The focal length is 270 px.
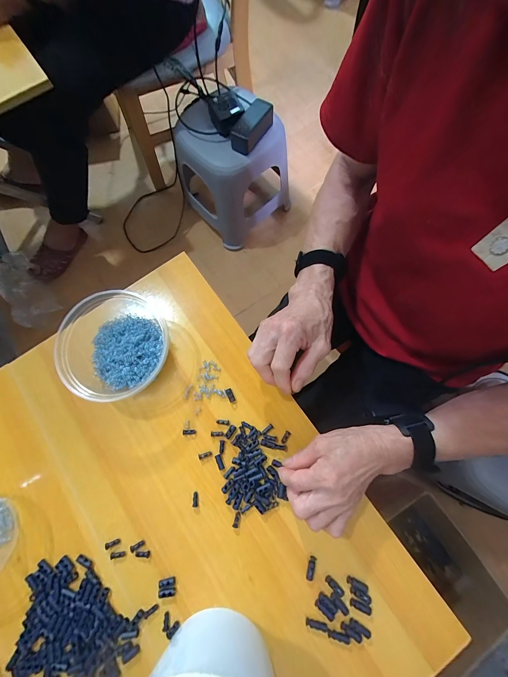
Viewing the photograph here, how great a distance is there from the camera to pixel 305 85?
1.154 metres

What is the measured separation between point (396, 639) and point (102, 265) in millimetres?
1136

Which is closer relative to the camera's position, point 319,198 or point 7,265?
point 319,198

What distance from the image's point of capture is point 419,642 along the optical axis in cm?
30.4

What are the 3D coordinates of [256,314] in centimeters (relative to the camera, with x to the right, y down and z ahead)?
(0.8, -8.0, 90.6)

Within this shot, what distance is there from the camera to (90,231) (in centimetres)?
101.0

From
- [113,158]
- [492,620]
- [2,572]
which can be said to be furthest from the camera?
[113,158]

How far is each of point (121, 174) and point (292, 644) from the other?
139.1 cm

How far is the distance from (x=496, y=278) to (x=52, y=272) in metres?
1.178

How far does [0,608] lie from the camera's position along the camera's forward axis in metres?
0.321

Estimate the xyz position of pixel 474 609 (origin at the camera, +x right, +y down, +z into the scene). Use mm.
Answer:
(473, 580, 585)

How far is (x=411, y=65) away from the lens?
195 millimetres

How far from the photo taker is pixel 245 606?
1.032 feet

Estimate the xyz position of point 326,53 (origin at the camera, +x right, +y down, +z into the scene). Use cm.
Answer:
(30.4, -119.0, 113.9)

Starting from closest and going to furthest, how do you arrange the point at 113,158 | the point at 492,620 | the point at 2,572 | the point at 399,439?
the point at 399,439
the point at 2,572
the point at 492,620
the point at 113,158

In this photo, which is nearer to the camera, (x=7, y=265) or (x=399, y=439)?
(x=399, y=439)

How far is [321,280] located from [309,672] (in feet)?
1.431

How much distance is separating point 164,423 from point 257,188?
90.4 cm

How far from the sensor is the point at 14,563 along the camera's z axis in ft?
1.083

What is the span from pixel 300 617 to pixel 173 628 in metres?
0.145

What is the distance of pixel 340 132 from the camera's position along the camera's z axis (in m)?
0.290

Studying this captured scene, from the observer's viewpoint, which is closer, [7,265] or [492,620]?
[492,620]

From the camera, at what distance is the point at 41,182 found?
106.6 centimetres
